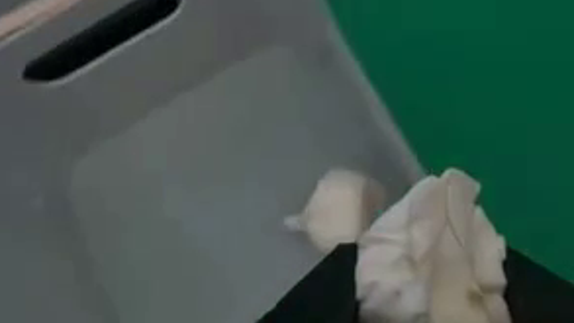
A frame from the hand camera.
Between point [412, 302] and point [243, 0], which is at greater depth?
Point [243, 0].

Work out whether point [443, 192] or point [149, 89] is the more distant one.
Point [149, 89].

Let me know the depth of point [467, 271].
3in.

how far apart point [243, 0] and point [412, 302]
7in.

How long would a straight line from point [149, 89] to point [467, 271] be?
8in.

